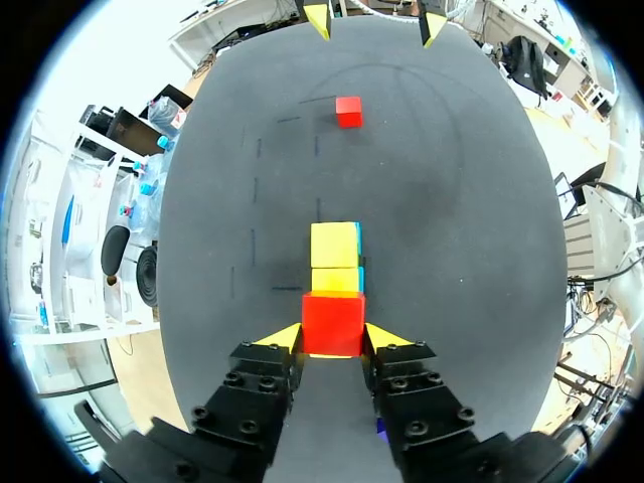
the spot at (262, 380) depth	6.5cm
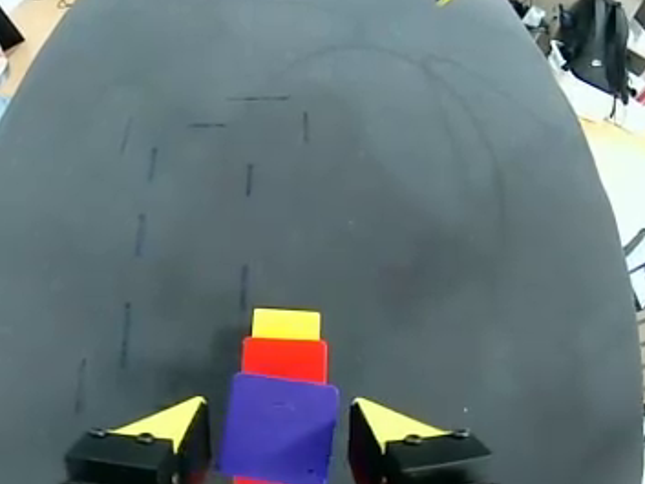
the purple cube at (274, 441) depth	9.5cm
